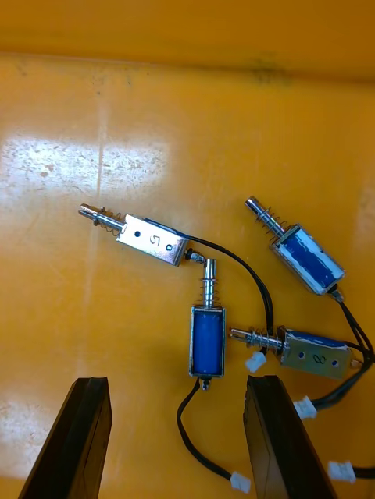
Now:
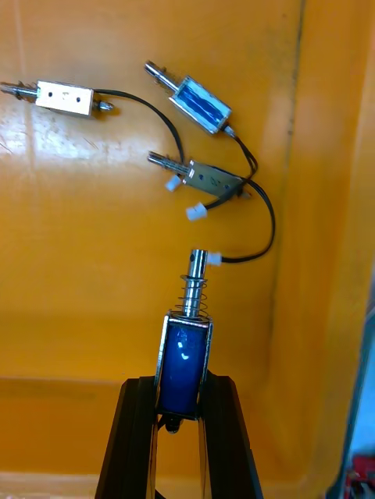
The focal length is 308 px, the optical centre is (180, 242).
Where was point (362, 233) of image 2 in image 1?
out of view
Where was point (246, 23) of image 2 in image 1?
[359, 170]
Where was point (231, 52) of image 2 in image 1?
[340, 198]
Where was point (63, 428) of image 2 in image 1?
out of view
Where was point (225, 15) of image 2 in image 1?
[336, 160]
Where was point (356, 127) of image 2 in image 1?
out of view
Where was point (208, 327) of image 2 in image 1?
on the gripper
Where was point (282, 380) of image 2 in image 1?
out of view
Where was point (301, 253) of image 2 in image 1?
out of view
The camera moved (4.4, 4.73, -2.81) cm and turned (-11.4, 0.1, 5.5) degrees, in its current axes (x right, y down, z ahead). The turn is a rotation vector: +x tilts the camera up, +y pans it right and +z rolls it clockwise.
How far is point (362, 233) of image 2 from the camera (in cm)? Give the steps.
Match in image 1: out of view, so can't triangulate
Estimated depth ~ 12.2 cm
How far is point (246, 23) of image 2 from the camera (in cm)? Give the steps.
Match in image 1: (359, 170)
Lens distortion: too large to triangulate
Estimated depth ~ 16.1 cm
